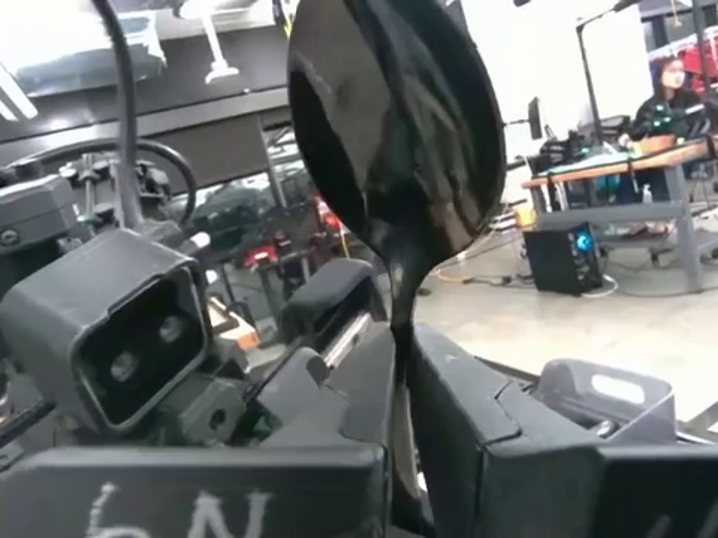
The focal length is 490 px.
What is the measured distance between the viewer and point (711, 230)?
299.3 centimetres

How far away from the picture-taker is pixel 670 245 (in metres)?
3.199

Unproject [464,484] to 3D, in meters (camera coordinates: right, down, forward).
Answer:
(0.015, 0.031, 0.069)

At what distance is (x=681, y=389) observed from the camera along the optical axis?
1906 mm

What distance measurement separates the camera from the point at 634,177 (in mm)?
2970

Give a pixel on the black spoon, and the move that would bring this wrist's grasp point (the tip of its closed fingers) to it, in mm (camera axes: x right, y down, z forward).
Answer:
(397,121), offset (-3, -51, 0)

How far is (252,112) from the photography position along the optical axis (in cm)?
413.9

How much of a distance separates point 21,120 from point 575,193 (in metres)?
4.098

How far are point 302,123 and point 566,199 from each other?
12.984 feet

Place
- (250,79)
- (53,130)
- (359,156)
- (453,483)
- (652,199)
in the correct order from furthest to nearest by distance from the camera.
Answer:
1. (250,79)
2. (53,130)
3. (652,199)
4. (359,156)
5. (453,483)

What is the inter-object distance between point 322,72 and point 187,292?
83mm

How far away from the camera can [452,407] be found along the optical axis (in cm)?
7.3

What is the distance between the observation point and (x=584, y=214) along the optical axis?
3.260 m

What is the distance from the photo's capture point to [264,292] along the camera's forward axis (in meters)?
3.862

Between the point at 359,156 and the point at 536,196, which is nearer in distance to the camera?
the point at 359,156

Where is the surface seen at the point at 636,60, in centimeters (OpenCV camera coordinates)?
(226.7, -170.4, 388.4)

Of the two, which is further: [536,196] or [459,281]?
[459,281]

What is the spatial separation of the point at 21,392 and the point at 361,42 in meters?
0.163
